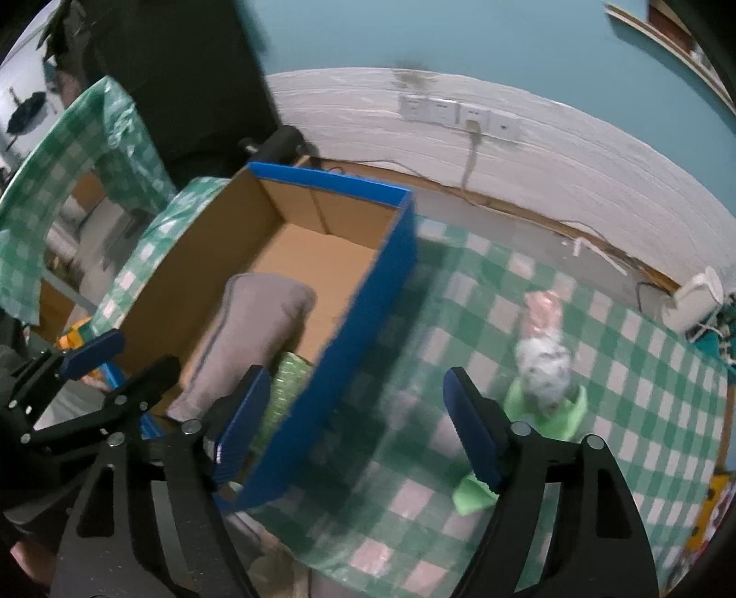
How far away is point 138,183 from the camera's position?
48.6 centimetres

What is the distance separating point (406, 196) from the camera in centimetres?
23.2

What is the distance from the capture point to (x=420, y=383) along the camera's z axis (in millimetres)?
252

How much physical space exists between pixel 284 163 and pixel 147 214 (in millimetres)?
952

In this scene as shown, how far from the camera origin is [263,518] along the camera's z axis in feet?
0.705

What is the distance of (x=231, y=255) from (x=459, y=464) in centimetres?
36.9

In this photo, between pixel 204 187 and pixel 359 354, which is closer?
pixel 359 354

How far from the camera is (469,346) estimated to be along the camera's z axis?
267 mm

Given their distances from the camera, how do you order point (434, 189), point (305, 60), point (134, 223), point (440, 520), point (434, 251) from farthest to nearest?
1. point (134, 223)
2. point (434, 189)
3. point (305, 60)
4. point (434, 251)
5. point (440, 520)

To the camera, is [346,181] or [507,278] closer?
[346,181]

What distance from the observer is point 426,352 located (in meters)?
0.263

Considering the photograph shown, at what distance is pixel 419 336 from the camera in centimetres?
27.9

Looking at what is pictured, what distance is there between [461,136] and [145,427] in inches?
35.65

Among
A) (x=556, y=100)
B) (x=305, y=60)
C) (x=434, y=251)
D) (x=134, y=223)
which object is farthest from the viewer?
(x=134, y=223)

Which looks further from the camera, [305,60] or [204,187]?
[305,60]

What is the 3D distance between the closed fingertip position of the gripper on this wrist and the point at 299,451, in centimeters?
14.5

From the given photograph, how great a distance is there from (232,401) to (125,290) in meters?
0.528

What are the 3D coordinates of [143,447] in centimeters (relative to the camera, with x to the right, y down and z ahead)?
(-6.7, 4.7, 6.1)

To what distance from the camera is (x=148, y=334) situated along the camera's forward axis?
0.274 metres

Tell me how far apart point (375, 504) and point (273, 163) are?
0.960 meters

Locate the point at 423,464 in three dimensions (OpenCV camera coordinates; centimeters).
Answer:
(6.2, 15.3, 22.3)

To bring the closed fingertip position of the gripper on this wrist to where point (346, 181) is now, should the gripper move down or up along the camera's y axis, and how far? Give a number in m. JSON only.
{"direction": "up", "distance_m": 0.152}

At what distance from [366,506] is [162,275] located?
0.324 meters

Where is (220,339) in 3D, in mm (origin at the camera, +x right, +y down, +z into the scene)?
(-147, 46, 281)

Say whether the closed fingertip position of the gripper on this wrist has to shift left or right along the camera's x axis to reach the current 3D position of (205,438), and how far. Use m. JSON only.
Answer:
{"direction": "left", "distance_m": 0.045}

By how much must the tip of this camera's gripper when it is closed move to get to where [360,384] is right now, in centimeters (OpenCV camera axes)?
(0.4, 5.1, 14.8)

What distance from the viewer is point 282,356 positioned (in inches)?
11.47
